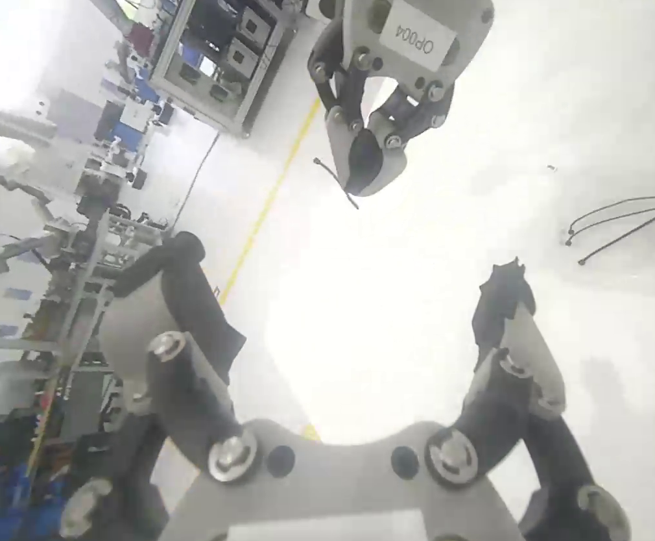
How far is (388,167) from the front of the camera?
177mm

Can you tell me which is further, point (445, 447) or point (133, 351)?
point (133, 351)

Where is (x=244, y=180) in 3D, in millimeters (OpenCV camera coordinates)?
(-808, -902, 2875)

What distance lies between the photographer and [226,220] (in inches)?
116.93

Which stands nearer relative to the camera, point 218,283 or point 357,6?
point 357,6

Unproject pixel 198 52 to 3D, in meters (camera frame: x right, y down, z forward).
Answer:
(-1.346, -2.308, 3.045)

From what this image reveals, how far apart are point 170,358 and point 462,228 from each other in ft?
1.236

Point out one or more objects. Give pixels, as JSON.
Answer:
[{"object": "zip tie", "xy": [333, 175]}]

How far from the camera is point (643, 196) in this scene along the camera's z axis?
0.806ft

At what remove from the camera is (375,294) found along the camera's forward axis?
45.8cm

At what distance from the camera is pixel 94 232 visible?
12.140 ft

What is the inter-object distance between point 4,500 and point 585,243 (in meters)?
5.435

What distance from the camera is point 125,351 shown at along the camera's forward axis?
86 millimetres

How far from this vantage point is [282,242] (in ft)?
6.741

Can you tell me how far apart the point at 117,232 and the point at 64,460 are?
100.38 inches

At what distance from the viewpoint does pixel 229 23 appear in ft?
8.956

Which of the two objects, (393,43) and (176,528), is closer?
(176,528)

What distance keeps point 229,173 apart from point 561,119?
335.0cm
